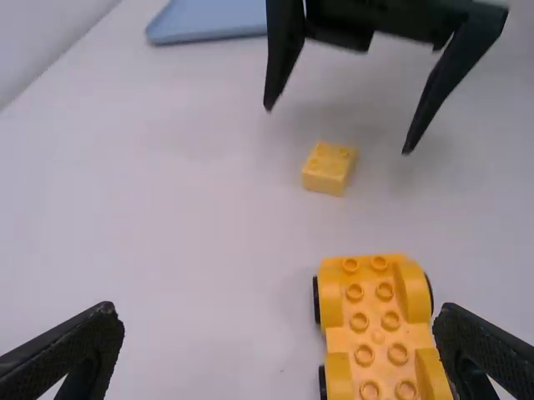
**Suppose the picture is rotated 360 degrees. Which side of the gripper would the yellow brick seen at (329, 167) then be on, right or left?**
right

**Which of the gripper's sides, right or left, faces the yellow brick seen at (329, 167) from the wrist camera's view?**
right

**Would pushing the yellow block seen at (382, 356) toward the gripper mean moving it rightward in the camera's view?**
no

